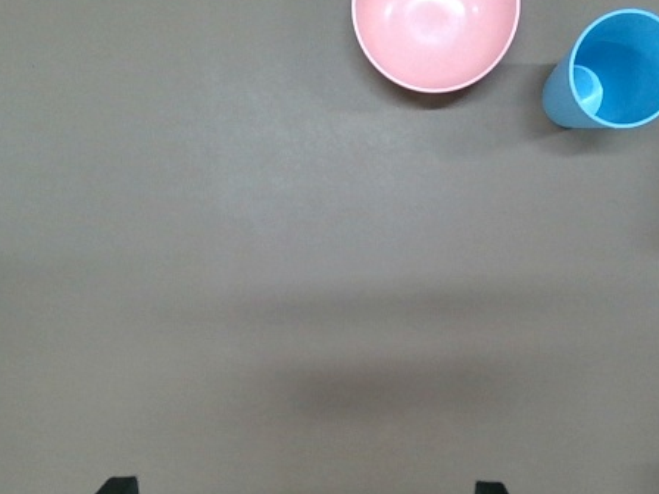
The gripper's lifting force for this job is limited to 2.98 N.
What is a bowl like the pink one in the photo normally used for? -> It is normally used for holding or serving food.
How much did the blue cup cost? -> The photo doesn't show its price, so I can't tell.
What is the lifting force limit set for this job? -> The lifting force limit is 2.98 N.
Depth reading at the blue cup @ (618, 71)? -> 486 mm
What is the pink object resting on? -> A plain grey surface.
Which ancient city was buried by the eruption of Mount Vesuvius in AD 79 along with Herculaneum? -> Pompeii was buried by that eruption along with Herculaneum.
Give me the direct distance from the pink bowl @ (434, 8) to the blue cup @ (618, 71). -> 167 mm
